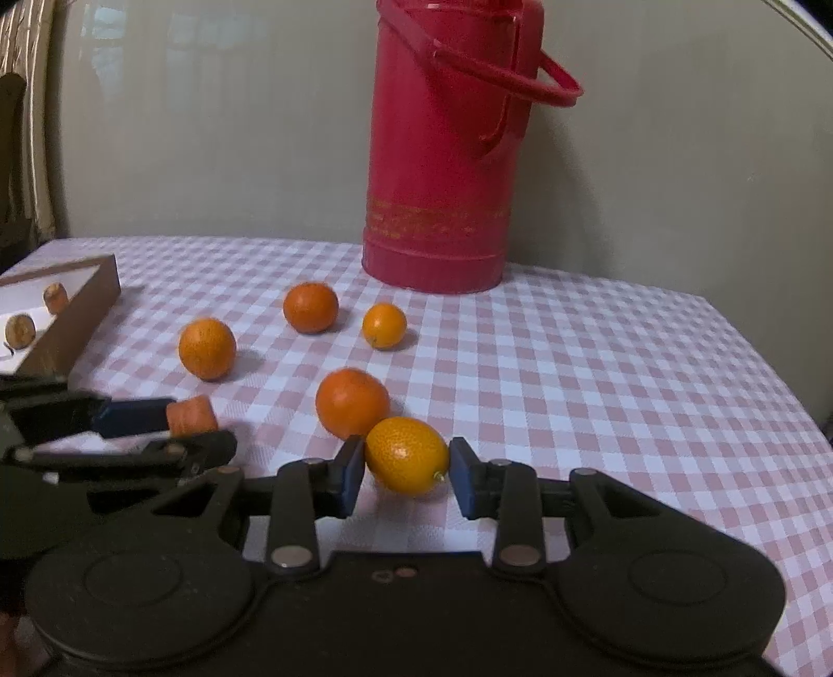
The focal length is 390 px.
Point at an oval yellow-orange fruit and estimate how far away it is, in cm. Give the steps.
Location: (407, 455)
Endpoints: (395, 492), (416, 419)
Apparent span = √((416 - 395)² + (492 - 419)²) = 76 px
Real span ≈ 2.9 cm
Depth = focal length × real span / apparent span = 390 × 2.9 / 76 = 14.9 cm
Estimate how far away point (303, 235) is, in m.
0.513
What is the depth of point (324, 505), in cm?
9.6
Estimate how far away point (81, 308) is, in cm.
24.1
